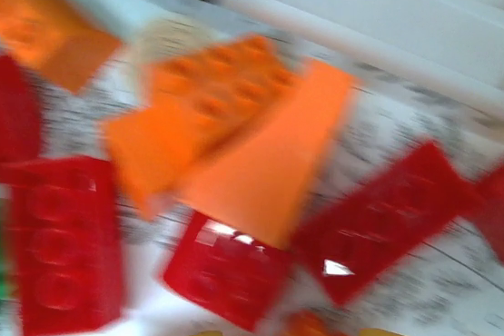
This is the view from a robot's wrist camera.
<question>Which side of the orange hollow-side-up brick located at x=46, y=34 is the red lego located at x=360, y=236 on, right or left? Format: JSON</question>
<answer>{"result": "right"}</answer>
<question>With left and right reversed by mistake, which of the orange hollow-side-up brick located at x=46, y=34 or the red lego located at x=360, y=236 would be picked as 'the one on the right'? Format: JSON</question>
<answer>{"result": "the orange hollow-side-up brick"}</answer>
